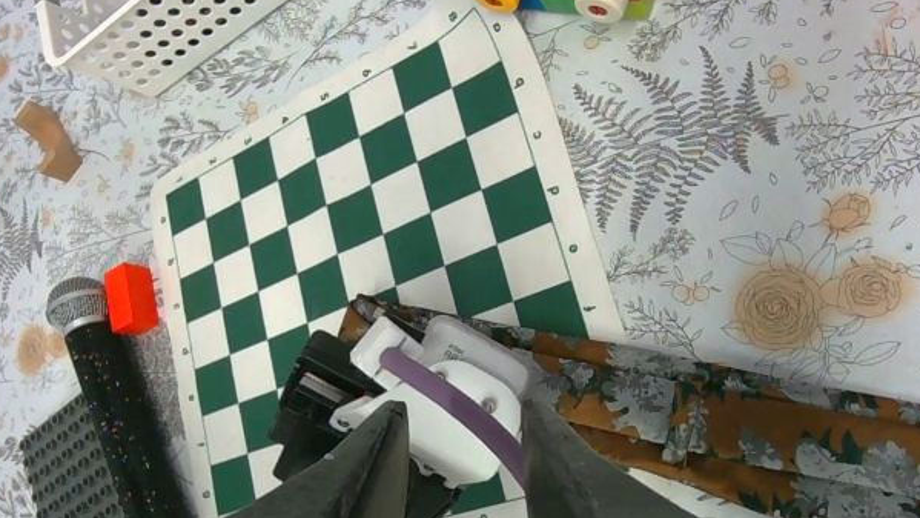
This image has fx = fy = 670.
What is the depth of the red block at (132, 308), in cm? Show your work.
Physical size ~ 5.7 cm
Edges: (125, 263), (137, 334)
Apparent size = sqrt((137 - 125)**2 + (334 - 263)**2) = 72 px
Depth = focal length * physical size / apparent size = 670 * 5.7 / 72 = 53.0 cm
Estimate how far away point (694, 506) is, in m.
0.34
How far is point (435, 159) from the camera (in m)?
0.43
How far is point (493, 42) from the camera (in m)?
0.42
